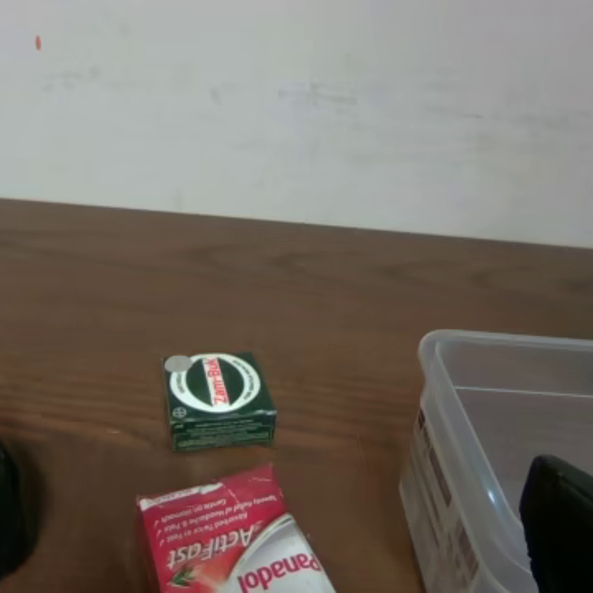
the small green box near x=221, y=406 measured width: 6.2 cm
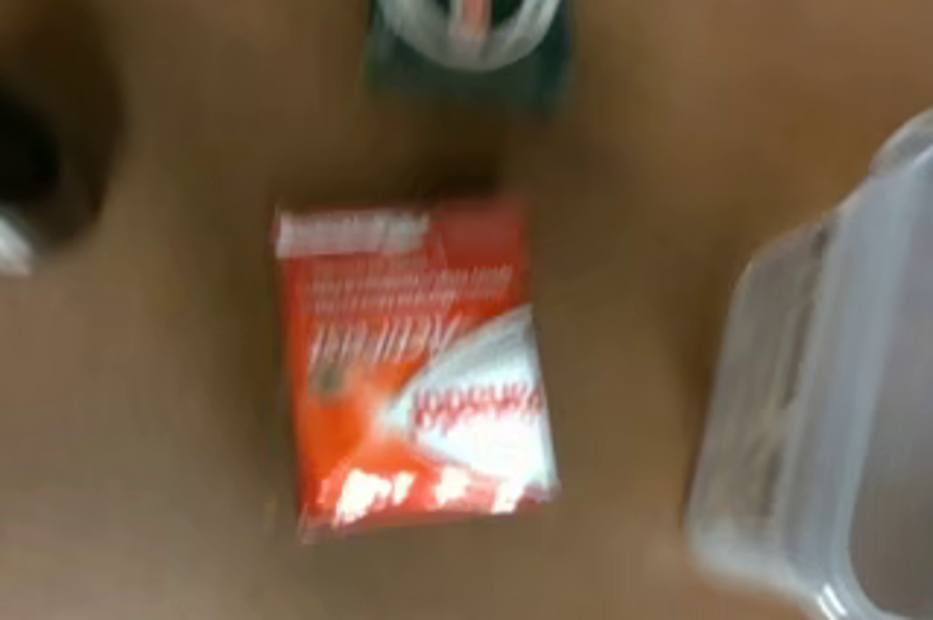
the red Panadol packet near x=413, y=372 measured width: 6.6 cm
